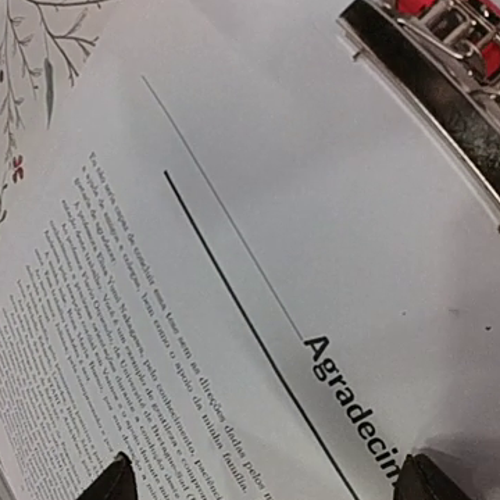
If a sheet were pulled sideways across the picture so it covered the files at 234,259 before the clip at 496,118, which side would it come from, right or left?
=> left
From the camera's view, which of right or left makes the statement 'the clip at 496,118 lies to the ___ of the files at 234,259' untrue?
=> left
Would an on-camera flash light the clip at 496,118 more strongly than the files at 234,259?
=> yes
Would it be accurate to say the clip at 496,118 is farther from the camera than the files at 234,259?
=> no
